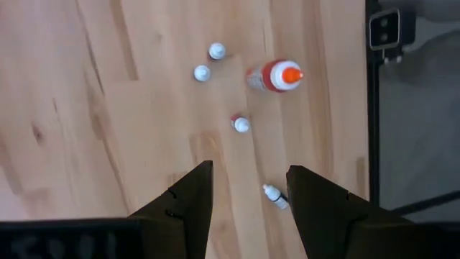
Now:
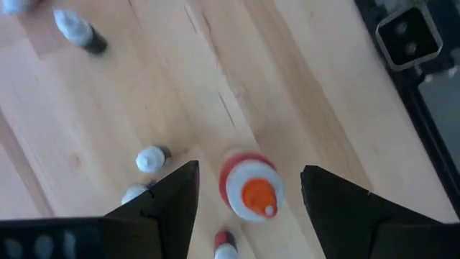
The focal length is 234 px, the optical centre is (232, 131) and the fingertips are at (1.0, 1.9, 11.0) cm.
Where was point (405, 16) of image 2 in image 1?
[388, 16]
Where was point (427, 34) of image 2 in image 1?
[396, 30]
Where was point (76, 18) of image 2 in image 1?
out of view
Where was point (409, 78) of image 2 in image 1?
[376, 57]
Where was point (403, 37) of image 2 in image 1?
[383, 28]
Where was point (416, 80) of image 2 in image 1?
[380, 61]
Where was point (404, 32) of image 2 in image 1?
[385, 25]
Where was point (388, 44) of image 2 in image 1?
[372, 31]
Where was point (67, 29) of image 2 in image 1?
out of view
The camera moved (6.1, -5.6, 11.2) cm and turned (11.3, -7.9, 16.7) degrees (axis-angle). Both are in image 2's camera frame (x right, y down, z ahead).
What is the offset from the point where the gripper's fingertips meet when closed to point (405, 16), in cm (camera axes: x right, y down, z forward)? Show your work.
In image 1: (388, 16)
Lens distortion: small, but the point shifts too little to triangulate reliably
Estimated depth ≈ 17.8 cm
Right of the camera ≈ 13.4 cm
Down from the camera ≈ -8.9 cm
Offset = (right, down, depth) - fingertips = (13.4, -8.9, 17.8) - (1.0, 1.9, 11.0) = (12.4, -10.8, 6.8) cm
Between the fingers? no
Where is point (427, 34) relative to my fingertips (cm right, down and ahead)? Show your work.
In image 1: (396, 30)
Lens distortion: small
With the camera's turn undone = (396, 30) rotated by (-11.3, 7.9, -16.7) degrees = (400, 27)
Disparity in x = 400 - 427 = -27 px
Pixels from centre = 400 - 232 = 168 px
Depth = (focal length · move right - pixels from centre · move ahead) / disparity = (234 · 6.1 - 168 · 11.2) / (-27) = (1427.4 - 1881.6) / (-27) = -454.2 / (-27) = 16.8 cm
Right of the camera ≈ 14.3 cm
Down from the camera ≈ -7.1 cm
Offset = (right, down, depth) - fingertips = (14.3, -7.1, 16.8) - (1.0, 1.9, 11.0) = (13.3, -9.0, 5.8) cm
Between the fingers? no
